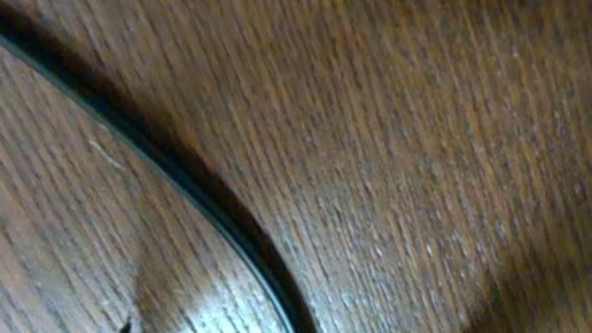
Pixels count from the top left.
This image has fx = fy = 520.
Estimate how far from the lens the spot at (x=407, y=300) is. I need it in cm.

Approx. 8.8 cm.

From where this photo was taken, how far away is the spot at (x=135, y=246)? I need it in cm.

Approx. 9.0 cm.

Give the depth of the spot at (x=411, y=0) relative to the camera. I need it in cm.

Approx. 6.8 cm.

